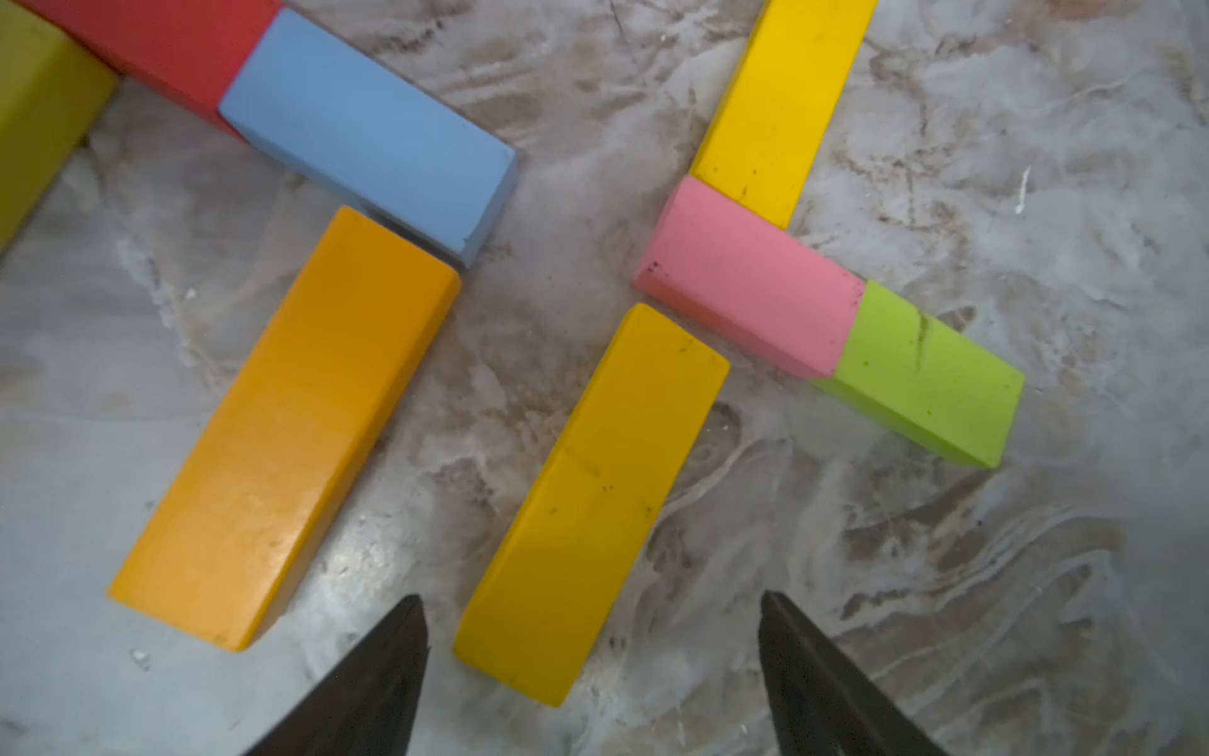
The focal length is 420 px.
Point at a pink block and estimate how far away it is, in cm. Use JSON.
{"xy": [745, 274], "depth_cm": 11.4}
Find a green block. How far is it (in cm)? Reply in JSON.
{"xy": [929, 373], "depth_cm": 12.2}
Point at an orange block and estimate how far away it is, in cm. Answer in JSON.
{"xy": [281, 432], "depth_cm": 9.2}
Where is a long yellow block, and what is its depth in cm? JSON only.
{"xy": [589, 504], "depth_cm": 10.3}
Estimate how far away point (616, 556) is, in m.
0.10
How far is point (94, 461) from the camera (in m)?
0.10
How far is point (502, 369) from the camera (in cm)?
11.6
